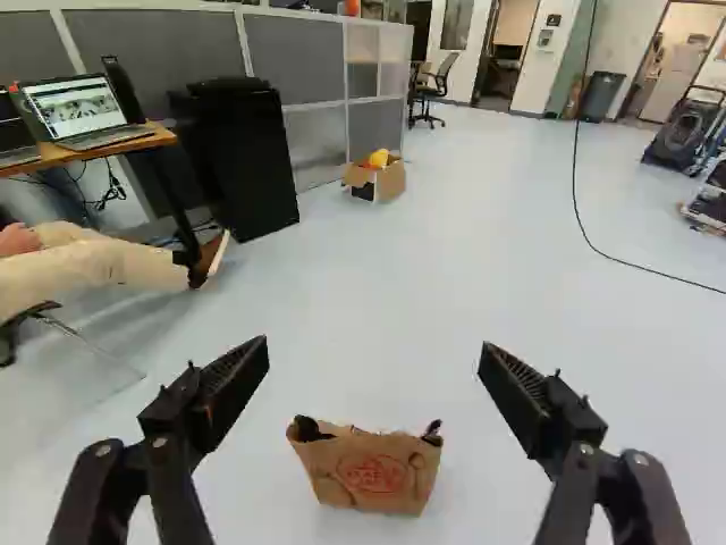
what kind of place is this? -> It's an indoor office or lab space with a smooth, pale floor.
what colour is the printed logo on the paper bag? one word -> Red
What's the distance from my viewpoint to the table near (153,139)? Give it in metres. No need to be exact. -> 0.9 metres
What's the distance from my viewpoint to the floor near (454,295)? Give it in metres. No need to be exact. -> 1.5 metres
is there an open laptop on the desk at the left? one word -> Yes
